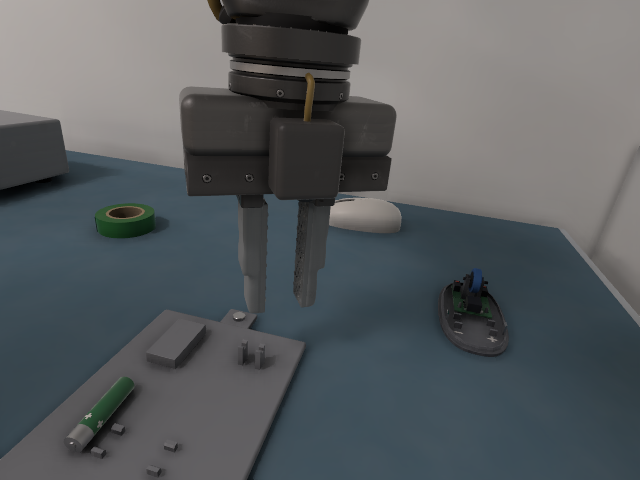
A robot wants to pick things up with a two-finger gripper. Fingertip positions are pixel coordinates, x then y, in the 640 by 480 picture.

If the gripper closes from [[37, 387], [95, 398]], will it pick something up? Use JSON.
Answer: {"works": false, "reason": "misses"}

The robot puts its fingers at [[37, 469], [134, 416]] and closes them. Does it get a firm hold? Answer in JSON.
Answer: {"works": false, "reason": "slips"}

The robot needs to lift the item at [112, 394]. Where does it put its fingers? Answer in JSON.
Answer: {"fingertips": [[64, 417], [137, 418]]}

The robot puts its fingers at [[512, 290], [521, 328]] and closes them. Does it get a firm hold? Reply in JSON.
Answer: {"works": false, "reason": "misses"}

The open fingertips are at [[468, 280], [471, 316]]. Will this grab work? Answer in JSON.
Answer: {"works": true}

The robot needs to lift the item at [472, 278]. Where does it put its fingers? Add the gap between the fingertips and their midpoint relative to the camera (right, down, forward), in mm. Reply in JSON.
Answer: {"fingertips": [[444, 285], [496, 297]], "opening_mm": 47, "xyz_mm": [142, 49, 369]}

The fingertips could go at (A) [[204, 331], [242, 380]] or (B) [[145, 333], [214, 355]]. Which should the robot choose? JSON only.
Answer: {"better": "B", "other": "finger_hits_object"}

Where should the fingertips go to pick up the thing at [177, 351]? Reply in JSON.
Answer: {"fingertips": [[149, 337], [207, 352]]}

